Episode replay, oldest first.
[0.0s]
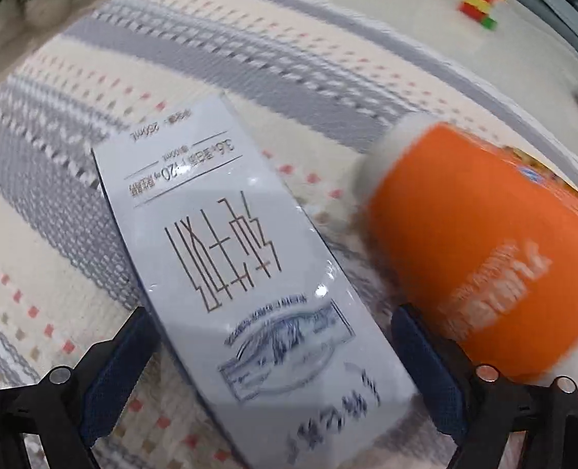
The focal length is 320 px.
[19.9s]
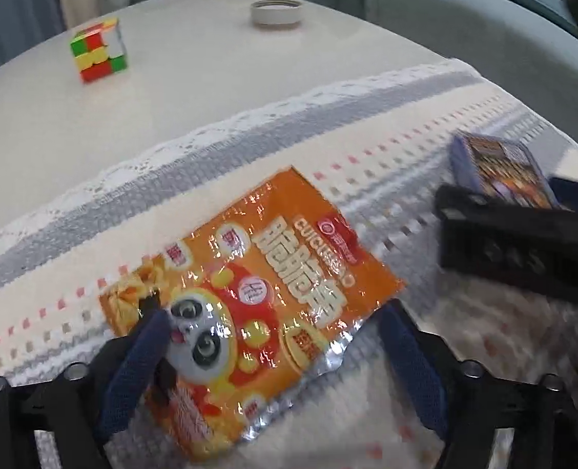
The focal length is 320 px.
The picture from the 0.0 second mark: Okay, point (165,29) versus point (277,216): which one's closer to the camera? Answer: It's point (277,216).
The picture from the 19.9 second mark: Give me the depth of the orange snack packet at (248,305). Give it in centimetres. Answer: Roughly 11.6 centimetres from the viewpoint.
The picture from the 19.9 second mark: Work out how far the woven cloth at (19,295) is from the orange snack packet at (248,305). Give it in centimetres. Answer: Around 12.7 centimetres.
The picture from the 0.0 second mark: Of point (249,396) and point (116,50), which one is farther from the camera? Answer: Point (116,50) is further.
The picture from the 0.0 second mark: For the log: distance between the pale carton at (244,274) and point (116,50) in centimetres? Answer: I'd say 19.6 centimetres.
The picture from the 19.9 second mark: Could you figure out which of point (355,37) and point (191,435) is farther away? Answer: Point (355,37) is deeper.
